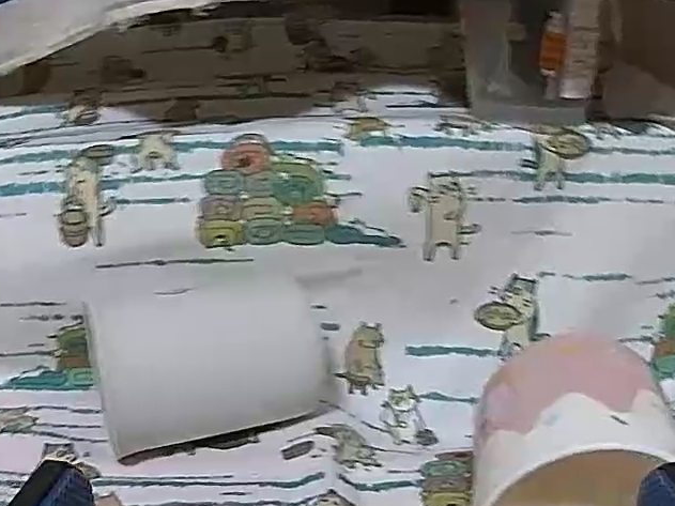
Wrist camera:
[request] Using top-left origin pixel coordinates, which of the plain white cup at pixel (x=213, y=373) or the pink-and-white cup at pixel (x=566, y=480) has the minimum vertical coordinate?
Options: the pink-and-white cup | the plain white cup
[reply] the plain white cup
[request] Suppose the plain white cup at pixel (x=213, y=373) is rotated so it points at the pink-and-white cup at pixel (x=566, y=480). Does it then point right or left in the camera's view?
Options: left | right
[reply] right
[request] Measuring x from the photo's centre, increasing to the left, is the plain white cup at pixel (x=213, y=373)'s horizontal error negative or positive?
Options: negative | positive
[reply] positive
